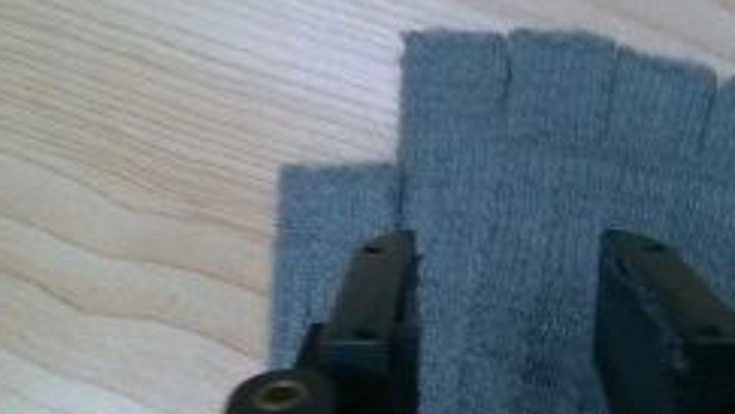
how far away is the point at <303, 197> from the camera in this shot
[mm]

161 mm

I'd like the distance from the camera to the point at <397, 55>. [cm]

16.5 cm

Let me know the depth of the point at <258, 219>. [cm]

16.3 cm

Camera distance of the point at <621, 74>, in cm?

14.4 cm

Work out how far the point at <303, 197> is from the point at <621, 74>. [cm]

7.9 cm

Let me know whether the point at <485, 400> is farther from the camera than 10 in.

no

